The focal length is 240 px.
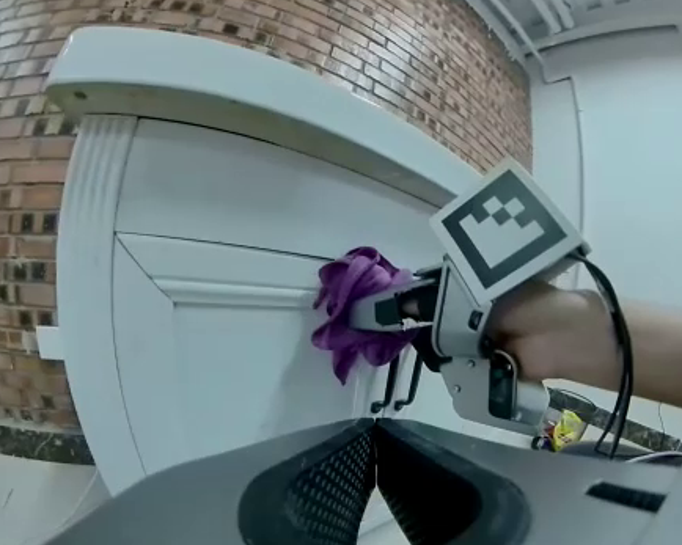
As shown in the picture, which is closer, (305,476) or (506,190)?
(305,476)

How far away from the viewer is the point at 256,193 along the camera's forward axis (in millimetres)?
193

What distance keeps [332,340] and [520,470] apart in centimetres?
17.9

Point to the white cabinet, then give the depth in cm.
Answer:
(209, 384), 18.6 cm

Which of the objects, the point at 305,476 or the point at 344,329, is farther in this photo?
the point at 344,329

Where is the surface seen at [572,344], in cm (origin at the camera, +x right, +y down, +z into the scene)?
(13.2, 3.7, 9.3)

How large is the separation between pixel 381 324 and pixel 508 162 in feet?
0.454

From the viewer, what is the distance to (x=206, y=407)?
184 mm

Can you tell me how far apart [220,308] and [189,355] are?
49mm

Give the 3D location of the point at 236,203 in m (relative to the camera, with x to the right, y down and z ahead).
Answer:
(-0.084, -0.056, 0.186)

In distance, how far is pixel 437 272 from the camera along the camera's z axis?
14.2 centimetres

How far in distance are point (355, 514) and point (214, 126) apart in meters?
0.261

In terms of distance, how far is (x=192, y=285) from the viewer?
175 millimetres

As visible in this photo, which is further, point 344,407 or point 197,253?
point 344,407

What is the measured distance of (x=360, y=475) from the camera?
0.078 metres

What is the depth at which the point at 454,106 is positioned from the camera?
0.925m

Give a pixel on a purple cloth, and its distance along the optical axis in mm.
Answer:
[343, 308], 205 mm

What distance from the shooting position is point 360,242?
0.790 feet

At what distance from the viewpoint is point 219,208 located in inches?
7.12
